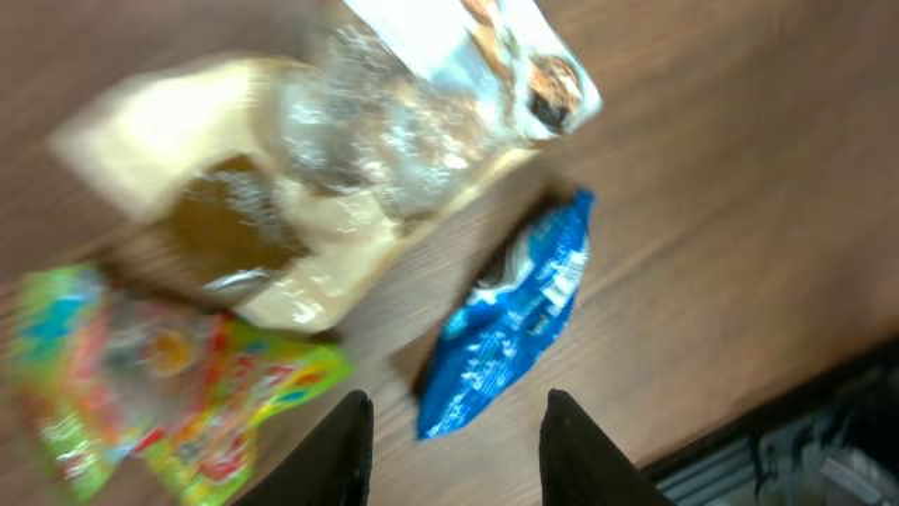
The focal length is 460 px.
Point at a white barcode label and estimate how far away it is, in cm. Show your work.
Position in the image: (566, 280)
Opposite edges: (551, 301), (586, 254)
Size in pixels = √((586 − 551)² + (301 − 254)²) = 59 px
True size ≈ 3.4 cm
Distance from the camera = focal length × true size / size in pixels = 460 × 3.4 / 59 = 26.5 cm
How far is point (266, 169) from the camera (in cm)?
21.9
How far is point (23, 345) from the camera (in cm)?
20.6
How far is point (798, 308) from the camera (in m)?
0.364
